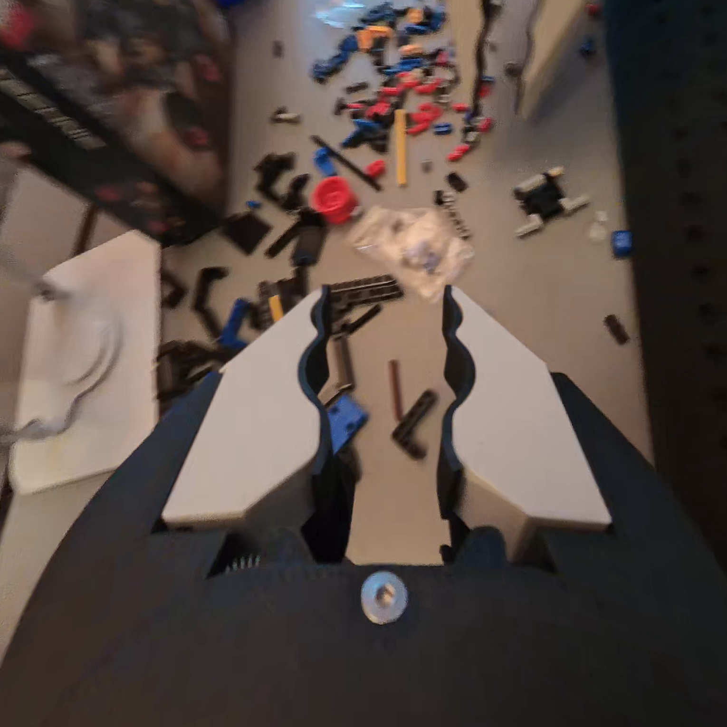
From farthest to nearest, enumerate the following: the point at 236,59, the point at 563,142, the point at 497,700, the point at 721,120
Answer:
the point at 236,59, the point at 563,142, the point at 721,120, the point at 497,700

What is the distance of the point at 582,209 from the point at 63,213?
54.3 centimetres

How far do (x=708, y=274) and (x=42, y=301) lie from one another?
0.566 m

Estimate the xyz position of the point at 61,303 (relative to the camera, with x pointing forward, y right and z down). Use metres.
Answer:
(0.402, -0.299, -0.064)

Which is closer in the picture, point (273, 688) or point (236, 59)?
point (273, 688)

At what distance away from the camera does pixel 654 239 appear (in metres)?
0.198

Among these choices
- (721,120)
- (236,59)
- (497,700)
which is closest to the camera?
(497,700)

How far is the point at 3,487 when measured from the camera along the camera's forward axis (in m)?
0.390

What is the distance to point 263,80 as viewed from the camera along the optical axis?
1.221 ft

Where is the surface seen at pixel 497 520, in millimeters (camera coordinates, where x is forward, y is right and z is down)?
(66, 23, 26)

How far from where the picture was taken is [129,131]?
26.3 cm

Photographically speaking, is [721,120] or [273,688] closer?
[273,688]

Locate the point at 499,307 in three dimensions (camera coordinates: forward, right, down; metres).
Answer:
(0.240, 0.090, -0.039)

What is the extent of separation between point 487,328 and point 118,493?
0.091 meters

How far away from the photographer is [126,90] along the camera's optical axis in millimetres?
263

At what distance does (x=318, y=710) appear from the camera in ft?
0.146

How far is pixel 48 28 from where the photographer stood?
219 millimetres

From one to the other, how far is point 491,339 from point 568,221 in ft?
0.610

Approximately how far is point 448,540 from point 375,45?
40.2 cm

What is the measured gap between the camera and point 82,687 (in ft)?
0.157

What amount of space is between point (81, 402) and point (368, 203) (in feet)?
1.024

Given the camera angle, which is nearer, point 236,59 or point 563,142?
point 563,142

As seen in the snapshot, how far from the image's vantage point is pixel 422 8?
300 mm
